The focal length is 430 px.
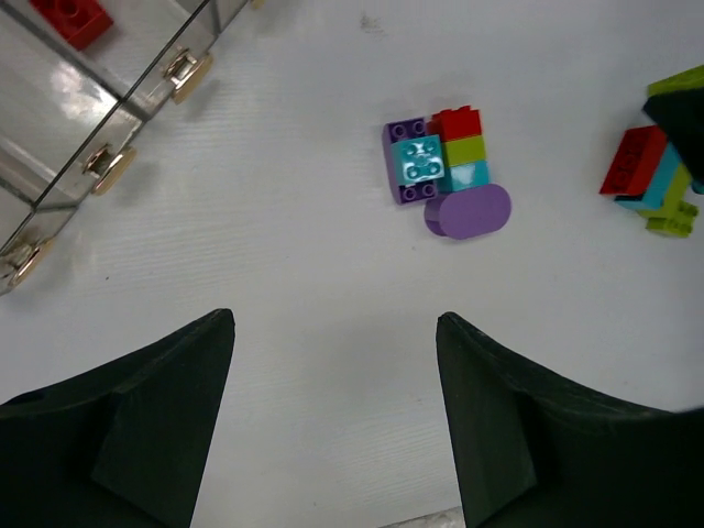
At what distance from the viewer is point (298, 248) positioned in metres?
0.34

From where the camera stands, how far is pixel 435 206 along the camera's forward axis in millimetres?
338

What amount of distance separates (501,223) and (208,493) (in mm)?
329

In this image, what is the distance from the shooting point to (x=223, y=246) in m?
0.33

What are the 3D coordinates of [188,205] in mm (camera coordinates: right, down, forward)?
(-118, -49, 318)

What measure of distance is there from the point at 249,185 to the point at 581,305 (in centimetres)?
32.5

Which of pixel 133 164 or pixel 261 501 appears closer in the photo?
pixel 133 164

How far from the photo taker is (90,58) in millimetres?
288

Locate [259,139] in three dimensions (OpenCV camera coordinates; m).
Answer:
(-0.066, -0.099, 0.322)

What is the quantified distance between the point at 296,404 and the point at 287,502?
0.09 m

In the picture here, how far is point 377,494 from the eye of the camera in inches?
15.51

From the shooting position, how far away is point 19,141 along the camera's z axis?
0.940 feet

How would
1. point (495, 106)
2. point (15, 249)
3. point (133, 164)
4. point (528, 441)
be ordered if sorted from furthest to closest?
1. point (495, 106)
2. point (133, 164)
3. point (15, 249)
4. point (528, 441)

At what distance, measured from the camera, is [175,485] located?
10.2 centimetres

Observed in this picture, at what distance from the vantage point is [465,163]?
0.33 meters

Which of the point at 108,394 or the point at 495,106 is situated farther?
the point at 495,106

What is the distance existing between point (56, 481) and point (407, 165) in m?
0.28
